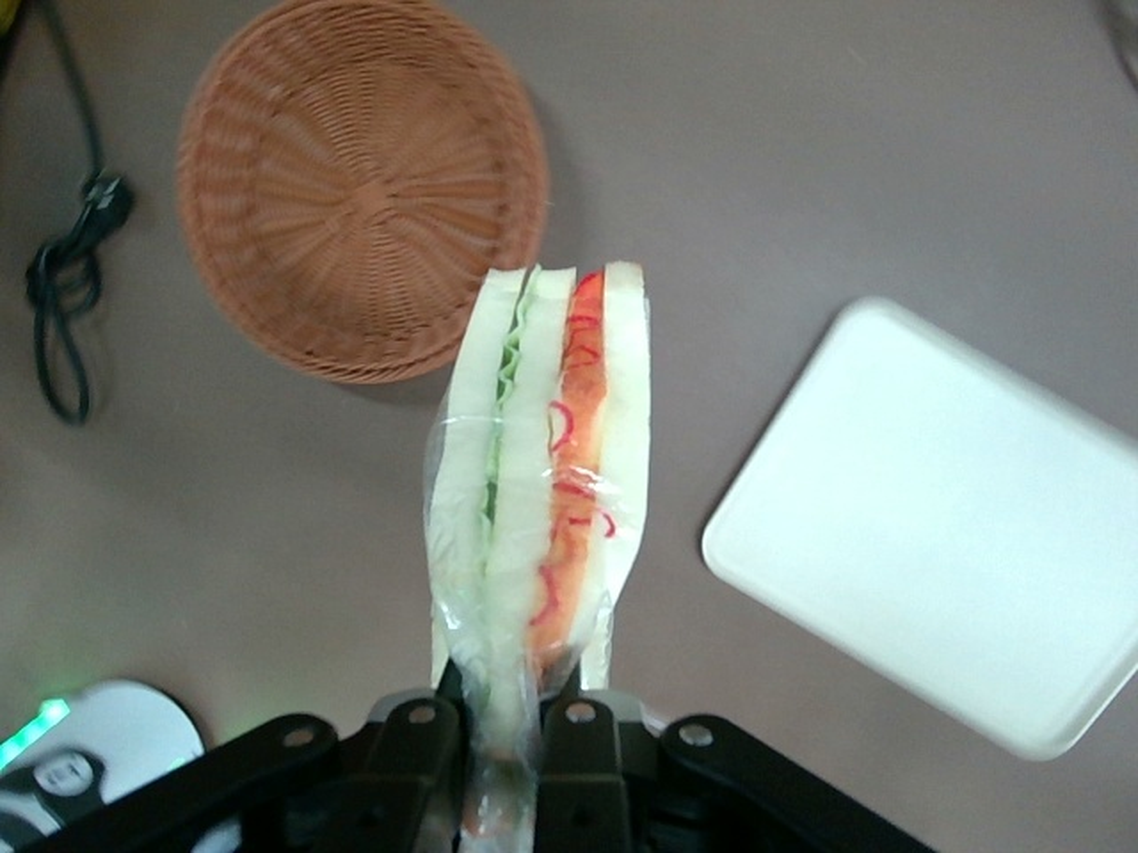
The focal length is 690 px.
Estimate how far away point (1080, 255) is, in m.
0.54
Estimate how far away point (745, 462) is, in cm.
59.1
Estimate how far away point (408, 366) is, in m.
0.55
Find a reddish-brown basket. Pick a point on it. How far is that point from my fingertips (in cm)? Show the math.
Where the fingertips would meet: pixel (522, 656), depth ≈ 16.3 cm
Reddish-brown basket: pixel (361, 160), depth ≈ 56.3 cm
Ahead = object depth − fingertip depth = 56.3 − 16.3 = 40.0 cm
Right of the fingertips ≈ -16.2 cm
Down from the fingertips ≈ -27.8 cm
Distance = √(ahead² + right² + down²) = √(40.0² + (-16.2)² + (-27.8)²) = 51.3 cm
